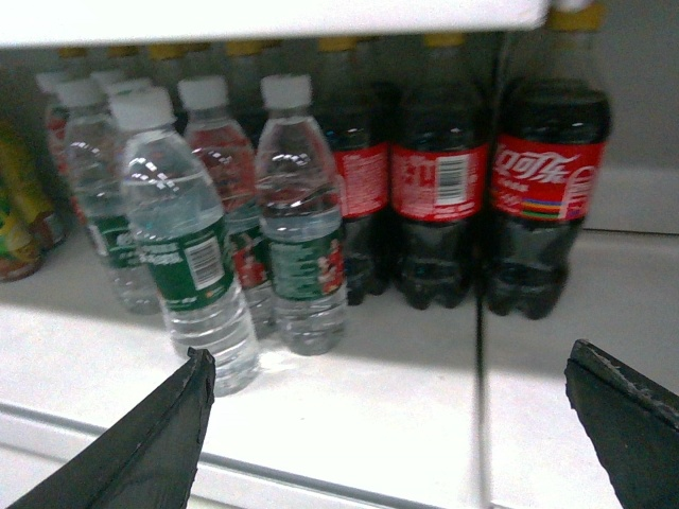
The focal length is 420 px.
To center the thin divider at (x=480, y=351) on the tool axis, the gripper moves 10.2 centimetres to the right and 18.0 centimetres down.
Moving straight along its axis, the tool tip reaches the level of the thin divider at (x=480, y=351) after 20.6 centimetres.
